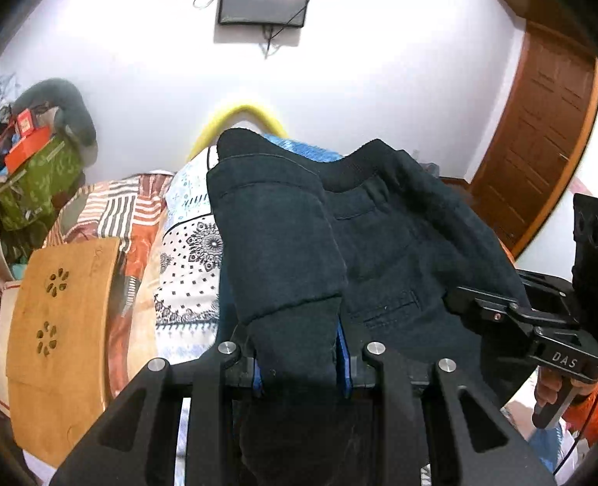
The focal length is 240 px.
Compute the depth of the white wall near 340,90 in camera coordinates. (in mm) 1123
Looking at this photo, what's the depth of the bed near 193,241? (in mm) 391
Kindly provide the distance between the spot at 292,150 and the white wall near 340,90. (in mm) 880
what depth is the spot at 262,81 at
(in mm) 992
